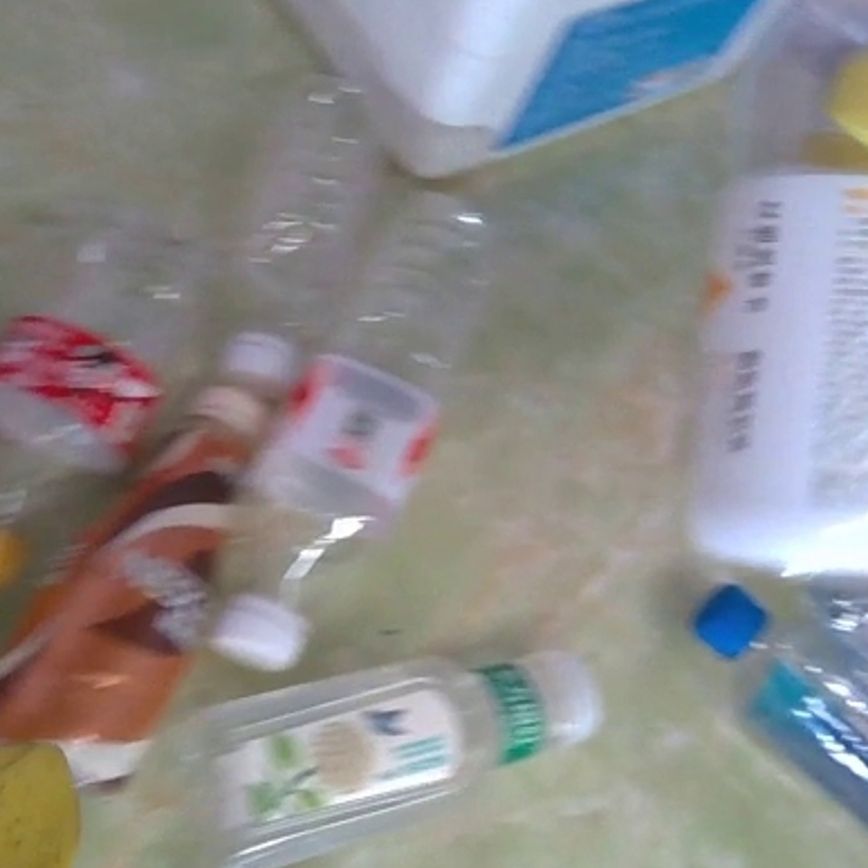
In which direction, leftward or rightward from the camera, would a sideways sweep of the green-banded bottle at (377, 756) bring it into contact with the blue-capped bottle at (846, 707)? Rightward.
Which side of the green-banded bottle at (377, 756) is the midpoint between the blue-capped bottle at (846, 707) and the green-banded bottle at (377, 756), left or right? Right.
